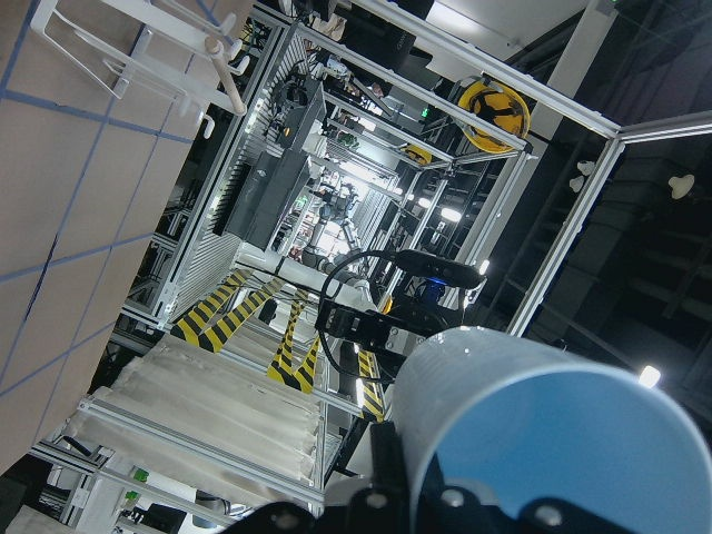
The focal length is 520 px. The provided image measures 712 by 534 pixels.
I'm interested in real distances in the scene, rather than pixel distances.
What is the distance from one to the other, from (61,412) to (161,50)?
858mm

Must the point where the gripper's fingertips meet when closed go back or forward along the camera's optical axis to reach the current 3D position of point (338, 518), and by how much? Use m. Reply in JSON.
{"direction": "back", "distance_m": 0.046}

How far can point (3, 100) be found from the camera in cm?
52.4

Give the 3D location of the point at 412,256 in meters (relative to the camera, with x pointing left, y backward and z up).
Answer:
(-0.052, -0.504, 0.012)

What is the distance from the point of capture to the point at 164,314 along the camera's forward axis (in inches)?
73.22

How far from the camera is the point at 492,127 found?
1.77 meters

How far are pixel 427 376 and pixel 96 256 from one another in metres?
0.96

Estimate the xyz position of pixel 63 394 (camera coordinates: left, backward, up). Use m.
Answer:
(0.657, -1.147, -0.279)

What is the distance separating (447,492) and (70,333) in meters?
1.08

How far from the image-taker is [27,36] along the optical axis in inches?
20.25

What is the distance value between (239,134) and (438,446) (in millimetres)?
1676

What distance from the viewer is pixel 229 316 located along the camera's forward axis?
7.669 feet

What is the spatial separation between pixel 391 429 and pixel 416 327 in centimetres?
28.1

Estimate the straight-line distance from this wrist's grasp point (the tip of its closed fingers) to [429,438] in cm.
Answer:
4.2

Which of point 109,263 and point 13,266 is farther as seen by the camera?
point 109,263

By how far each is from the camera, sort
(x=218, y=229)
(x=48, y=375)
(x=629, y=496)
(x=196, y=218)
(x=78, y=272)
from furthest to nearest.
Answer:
1. (x=218, y=229)
2. (x=196, y=218)
3. (x=48, y=375)
4. (x=78, y=272)
5. (x=629, y=496)

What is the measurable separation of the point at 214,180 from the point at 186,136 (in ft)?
1.99

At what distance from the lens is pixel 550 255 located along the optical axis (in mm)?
1280

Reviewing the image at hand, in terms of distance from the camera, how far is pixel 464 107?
185.8 cm

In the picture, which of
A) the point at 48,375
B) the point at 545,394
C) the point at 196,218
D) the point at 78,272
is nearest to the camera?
the point at 545,394

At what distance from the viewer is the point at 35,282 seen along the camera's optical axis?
0.78m

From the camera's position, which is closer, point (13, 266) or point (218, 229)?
point (13, 266)

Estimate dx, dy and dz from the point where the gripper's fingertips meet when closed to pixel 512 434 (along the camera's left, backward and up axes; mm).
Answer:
(-44, -30, -4)

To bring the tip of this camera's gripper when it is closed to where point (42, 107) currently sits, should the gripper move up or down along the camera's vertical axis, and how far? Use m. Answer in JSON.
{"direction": "up", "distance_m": 0.244}

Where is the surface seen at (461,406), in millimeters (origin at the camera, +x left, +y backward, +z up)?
(-24, -120, -32)

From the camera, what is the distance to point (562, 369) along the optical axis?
0.12 meters

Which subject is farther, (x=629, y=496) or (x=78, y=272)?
(x=78, y=272)
